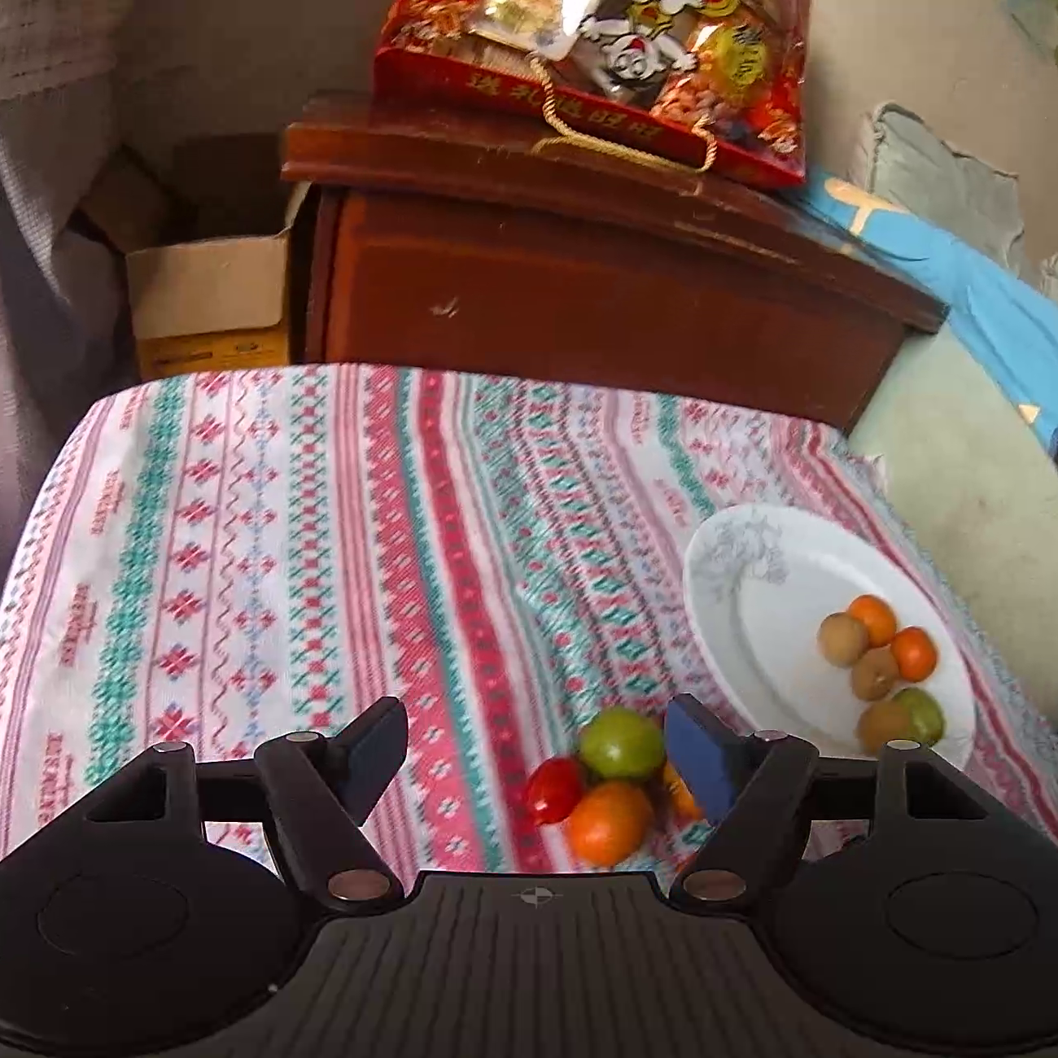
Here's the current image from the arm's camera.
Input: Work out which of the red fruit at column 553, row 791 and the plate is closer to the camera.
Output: The red fruit, by the look of it.
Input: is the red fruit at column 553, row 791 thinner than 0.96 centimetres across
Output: no
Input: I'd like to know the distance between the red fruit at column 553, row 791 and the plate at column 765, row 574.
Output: They're about 19.6 centimetres apart.
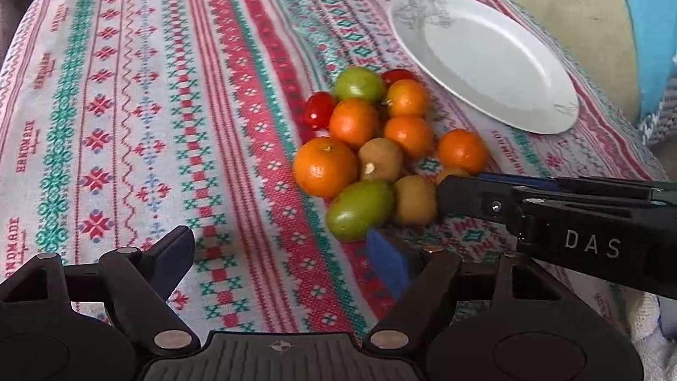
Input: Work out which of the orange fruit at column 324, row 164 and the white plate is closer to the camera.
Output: The orange fruit, by the look of it.
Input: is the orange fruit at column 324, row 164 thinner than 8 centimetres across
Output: yes
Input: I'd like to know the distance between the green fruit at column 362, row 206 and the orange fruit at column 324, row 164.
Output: They're about 2.9 centimetres apart.
